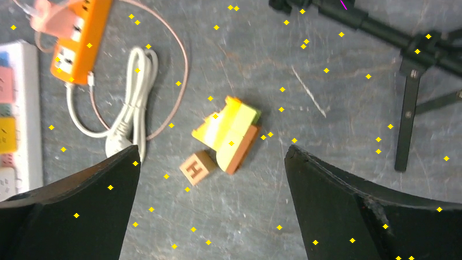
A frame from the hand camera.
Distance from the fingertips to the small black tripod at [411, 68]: 19.4 centimeters.
